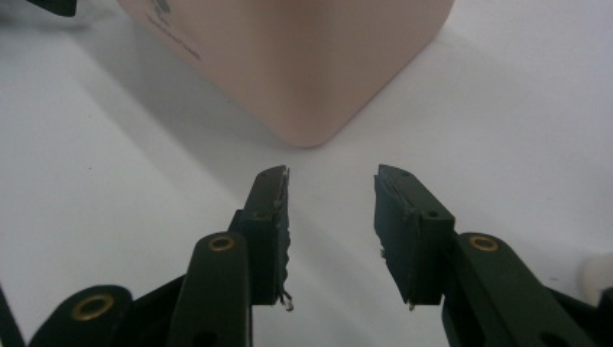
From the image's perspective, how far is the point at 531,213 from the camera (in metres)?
0.161

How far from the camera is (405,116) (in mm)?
191

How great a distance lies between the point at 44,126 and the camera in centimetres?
21.7

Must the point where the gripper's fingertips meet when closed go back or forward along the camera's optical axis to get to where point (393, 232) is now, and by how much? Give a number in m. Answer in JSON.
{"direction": "back", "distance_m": 0.025}

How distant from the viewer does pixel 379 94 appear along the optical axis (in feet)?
0.655

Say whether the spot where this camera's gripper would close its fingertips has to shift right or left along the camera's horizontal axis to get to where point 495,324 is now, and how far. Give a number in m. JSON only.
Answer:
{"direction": "right", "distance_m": 0.023}

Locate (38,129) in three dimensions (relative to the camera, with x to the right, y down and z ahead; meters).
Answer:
(-0.186, -0.030, 0.217)

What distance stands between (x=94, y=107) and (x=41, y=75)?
63 mm

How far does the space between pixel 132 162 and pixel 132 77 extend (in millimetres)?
72

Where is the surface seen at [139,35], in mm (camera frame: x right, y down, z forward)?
(-131, -108, 246)

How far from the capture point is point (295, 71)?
0.128 metres

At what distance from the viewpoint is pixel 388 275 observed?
0.155 metres

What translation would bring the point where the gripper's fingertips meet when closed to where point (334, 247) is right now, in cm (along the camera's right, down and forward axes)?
(0.6, 3.2, 5.1)

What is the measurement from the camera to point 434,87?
0.650 feet

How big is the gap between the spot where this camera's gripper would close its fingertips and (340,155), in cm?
7.5

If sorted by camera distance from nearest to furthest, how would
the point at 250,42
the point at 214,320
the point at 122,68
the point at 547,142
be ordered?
1. the point at 214,320
2. the point at 250,42
3. the point at 547,142
4. the point at 122,68

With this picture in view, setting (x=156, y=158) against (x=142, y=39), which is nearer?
(x=156, y=158)

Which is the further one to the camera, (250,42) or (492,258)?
(250,42)

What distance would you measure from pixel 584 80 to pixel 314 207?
0.598ft

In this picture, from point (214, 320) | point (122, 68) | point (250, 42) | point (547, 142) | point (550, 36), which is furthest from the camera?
point (122, 68)

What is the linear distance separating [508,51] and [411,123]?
0.087 meters

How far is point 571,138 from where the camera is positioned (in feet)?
0.575

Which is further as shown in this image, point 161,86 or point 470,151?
point 161,86

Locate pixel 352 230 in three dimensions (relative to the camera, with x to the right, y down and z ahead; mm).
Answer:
(24, 30, 166)

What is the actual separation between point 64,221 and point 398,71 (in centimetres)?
22.3

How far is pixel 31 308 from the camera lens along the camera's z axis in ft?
0.548

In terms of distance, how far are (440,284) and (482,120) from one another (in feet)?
0.468
